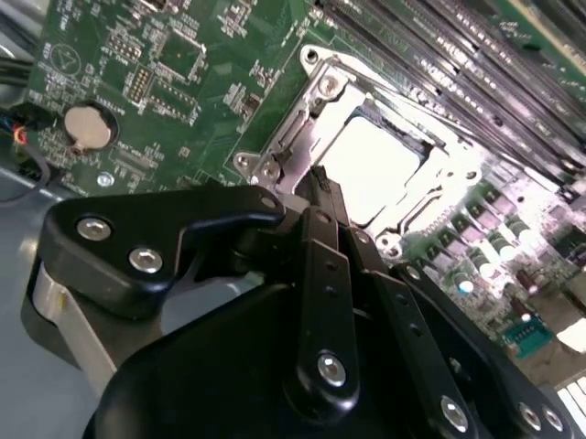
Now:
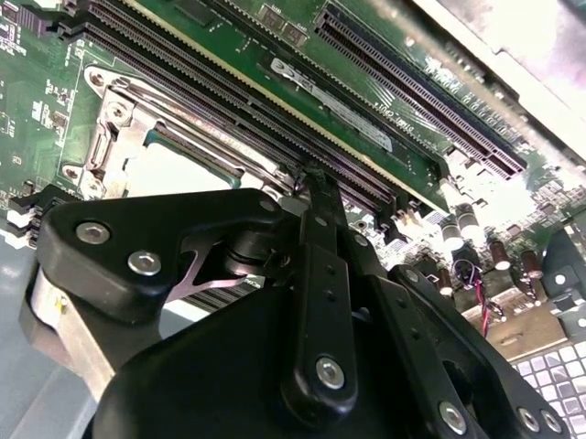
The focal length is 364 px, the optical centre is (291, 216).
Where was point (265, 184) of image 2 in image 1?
[449, 159]
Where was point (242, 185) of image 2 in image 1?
[427, 160]
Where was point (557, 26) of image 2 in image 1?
out of view
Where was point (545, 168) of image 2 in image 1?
out of view
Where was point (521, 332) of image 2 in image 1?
out of view
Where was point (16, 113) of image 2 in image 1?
[207, 98]
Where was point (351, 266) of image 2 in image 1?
on the gripper
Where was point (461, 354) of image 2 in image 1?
on the gripper
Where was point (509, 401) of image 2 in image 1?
on the gripper
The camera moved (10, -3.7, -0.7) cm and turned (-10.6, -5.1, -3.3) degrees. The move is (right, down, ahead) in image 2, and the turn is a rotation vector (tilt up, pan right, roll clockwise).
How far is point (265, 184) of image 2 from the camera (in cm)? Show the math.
Same point in image 1: (449, 159)
Lens distortion: small
With the camera's turn undone = (449, 159) rotated by (10.6, 5.1, 3.3) degrees = (503, 94)
Parallax in x = 503 − 265 = 238 px
Pixels from centre = 503 − 291 = 212 px
Depth = (focal length × move right − pixels from centre × move ahead) / parallax = (364 × 10 − 212 × (-0.7)) / 238 = (3640 − (-148.4)) / 238 = 3788.4 / 238 = 15.9 cm
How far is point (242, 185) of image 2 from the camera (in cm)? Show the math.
Same point in image 1: (427, 160)
Lens distortion: small
With the camera's turn undone = (427, 160) rotated by (10.6, 5.1, 3.3) degrees = (478, 94)
Parallax in x = 478 − 242 = 236 px
Pixels from centre = 478 − 291 = 187 px
Depth = (focal length × move right − pixels from centre × move ahead) / parallax = (364 × 10 − 187 × (-0.7)) / 236 = (3640 − (-130.9)) / 236 = 3770.9 / 236 = 16.0 cm
